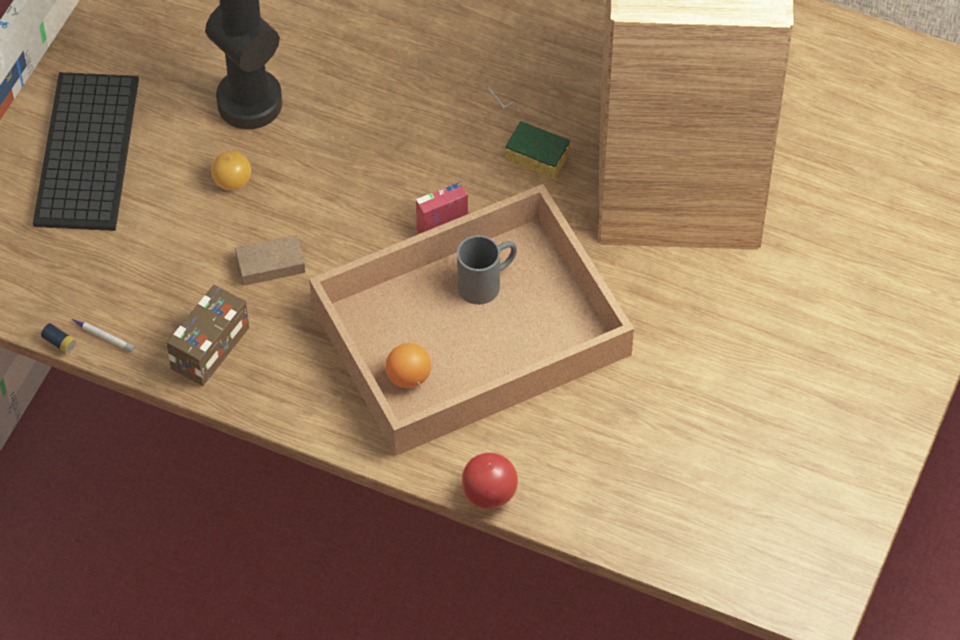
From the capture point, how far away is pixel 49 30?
469.9cm

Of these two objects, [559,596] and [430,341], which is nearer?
[430,341]

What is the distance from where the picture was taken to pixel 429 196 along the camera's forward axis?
14.599 ft

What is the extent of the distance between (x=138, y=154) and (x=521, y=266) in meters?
0.649

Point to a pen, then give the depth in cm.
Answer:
[105, 335], 439.8 cm

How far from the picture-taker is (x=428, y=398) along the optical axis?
4.345 metres

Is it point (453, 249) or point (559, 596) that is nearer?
point (453, 249)

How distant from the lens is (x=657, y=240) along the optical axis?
4.488 m

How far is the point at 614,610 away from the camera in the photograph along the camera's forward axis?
195.39 inches

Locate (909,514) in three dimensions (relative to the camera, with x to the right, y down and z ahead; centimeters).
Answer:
(75.7, 34.3, 506.7)

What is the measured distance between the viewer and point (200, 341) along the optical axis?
4314 millimetres

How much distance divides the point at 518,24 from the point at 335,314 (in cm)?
68.6

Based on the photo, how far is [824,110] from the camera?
15.248ft

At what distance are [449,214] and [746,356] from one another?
511mm

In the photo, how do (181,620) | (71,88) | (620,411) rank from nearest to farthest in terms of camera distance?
(620,411), (71,88), (181,620)

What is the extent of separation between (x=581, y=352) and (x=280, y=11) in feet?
2.836

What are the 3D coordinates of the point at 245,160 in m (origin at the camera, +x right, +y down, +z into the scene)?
(-0.370, -0.251, 4.534)

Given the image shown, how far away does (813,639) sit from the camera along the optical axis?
4.127 meters

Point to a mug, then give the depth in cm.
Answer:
[481,268], 446.6 cm
